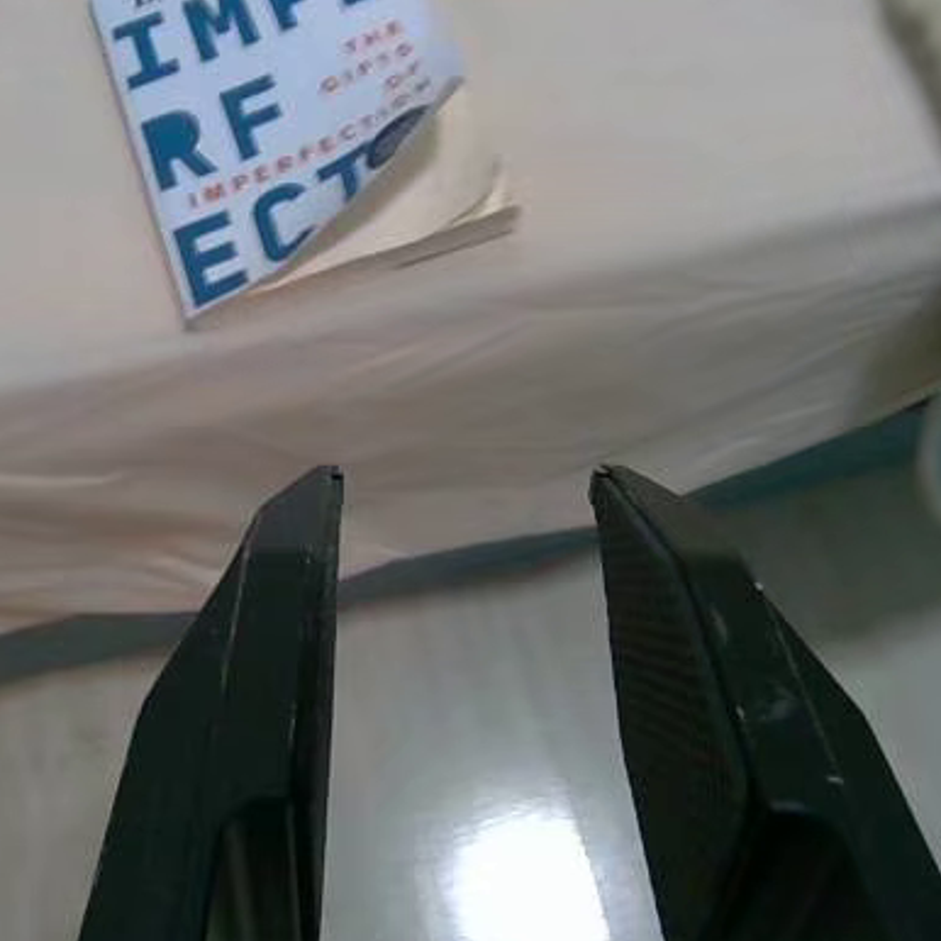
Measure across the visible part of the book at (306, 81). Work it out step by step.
Real size ≈ 15.6 cm
Edge pixels: (131, 137), (447, 36)
Apparent size = √((447 - 131)² + (137 - 36)²) = 332 px
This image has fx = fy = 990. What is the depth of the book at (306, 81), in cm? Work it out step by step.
Depth = focal length · real size / apparent size = 990 · 15.6 / 332 = 46.5 cm
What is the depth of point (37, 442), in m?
0.416
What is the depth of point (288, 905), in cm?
7.1
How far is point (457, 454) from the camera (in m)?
0.488
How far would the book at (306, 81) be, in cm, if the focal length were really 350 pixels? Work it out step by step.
Depth = focal length · real size / apparent size = 350 · 15.6 / 332 = 16.4 cm
